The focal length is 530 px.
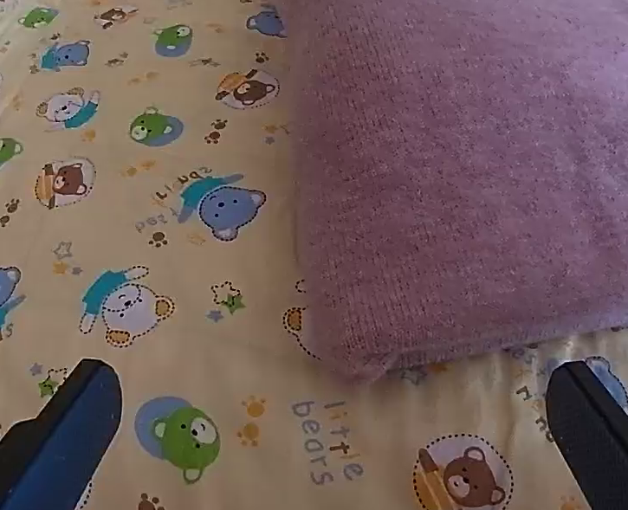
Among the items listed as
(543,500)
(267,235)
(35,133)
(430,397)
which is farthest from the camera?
(35,133)

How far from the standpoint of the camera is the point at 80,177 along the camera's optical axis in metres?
0.221

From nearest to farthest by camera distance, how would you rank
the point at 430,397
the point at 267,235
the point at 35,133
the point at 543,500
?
the point at 543,500 → the point at 430,397 → the point at 267,235 → the point at 35,133

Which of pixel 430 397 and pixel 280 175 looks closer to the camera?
pixel 430 397

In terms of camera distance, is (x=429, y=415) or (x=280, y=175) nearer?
(x=429, y=415)

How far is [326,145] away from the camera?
168 mm

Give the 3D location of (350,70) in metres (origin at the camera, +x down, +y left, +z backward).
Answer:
(-0.060, -0.012, -0.168)

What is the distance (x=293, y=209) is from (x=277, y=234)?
1.4 cm

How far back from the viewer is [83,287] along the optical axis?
189mm

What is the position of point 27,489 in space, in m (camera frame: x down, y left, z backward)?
(0.038, 0.046, -0.071)

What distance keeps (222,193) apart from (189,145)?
35 millimetres

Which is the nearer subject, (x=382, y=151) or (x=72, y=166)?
(x=382, y=151)

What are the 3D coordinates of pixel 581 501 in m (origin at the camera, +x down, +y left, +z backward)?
(0.078, -0.081, -0.138)

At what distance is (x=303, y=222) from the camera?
17.2 centimetres

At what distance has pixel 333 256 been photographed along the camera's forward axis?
0.517 feet

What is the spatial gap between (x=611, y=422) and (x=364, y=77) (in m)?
0.127

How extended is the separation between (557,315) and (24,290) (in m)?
0.190

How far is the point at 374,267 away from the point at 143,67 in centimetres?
19.0

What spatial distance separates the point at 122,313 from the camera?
0.183m

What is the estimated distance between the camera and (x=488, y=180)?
157 mm

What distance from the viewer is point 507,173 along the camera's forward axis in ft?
0.516

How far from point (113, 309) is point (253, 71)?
5.65 inches

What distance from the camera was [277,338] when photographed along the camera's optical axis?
7.00 inches
